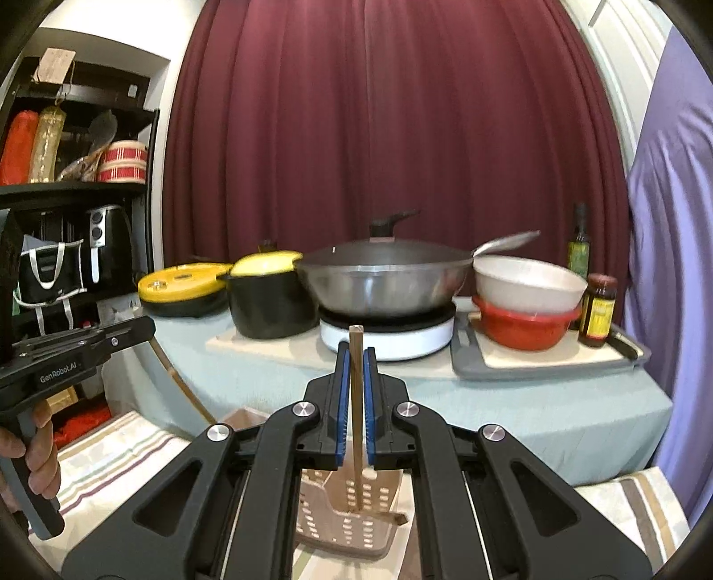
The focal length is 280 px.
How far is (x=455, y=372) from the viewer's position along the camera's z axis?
0.39 m

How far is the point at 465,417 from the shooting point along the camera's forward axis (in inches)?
12.73

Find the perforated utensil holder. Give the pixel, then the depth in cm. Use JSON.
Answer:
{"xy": [352, 518], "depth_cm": 17.2}

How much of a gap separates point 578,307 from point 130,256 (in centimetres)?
134.2

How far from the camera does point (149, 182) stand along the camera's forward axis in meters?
0.82

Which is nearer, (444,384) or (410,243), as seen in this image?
(444,384)

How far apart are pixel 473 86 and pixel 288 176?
68.9 cm

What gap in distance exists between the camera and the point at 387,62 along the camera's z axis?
65.9 cm

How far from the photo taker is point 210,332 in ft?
1.93

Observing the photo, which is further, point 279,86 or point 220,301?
point 279,86

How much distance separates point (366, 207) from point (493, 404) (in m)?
0.67

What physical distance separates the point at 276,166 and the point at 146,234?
59.7cm

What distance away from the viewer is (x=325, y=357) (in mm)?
477

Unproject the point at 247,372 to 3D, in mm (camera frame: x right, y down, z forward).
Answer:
(-199, 154, 456)

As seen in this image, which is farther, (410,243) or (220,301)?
(220,301)

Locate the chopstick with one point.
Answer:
[356, 419]

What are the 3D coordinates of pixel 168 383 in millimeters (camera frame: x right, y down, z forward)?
(-438, 220, 501)

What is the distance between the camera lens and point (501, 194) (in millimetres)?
697

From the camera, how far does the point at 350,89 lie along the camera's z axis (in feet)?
2.46
